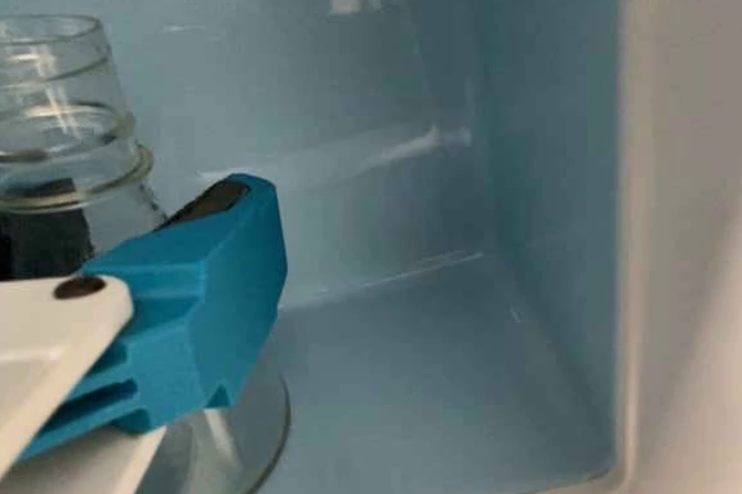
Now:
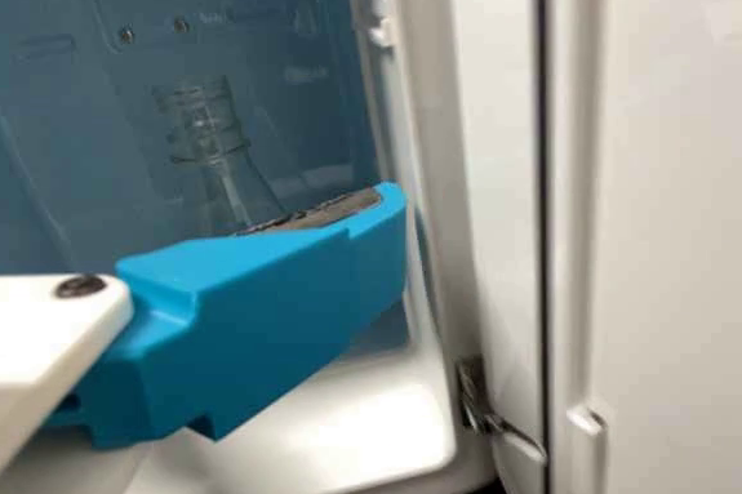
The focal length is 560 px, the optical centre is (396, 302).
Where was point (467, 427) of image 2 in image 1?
out of view
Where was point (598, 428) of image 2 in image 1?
out of view
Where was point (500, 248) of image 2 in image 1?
out of view
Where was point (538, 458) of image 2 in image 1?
out of view
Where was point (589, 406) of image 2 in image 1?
out of view
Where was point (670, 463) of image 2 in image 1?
out of view
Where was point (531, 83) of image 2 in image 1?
out of view
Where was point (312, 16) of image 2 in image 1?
out of view
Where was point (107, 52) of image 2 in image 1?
out of view
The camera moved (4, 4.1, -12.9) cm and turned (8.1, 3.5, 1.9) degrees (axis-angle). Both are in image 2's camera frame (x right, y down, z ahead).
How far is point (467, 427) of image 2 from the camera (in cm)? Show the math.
Match in image 1: out of view, so can't triangulate
Estimated depth ~ 22.3 cm
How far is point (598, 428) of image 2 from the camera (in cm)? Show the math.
Match in image 1: out of view, so can't triangulate
Estimated depth ~ 16.5 cm
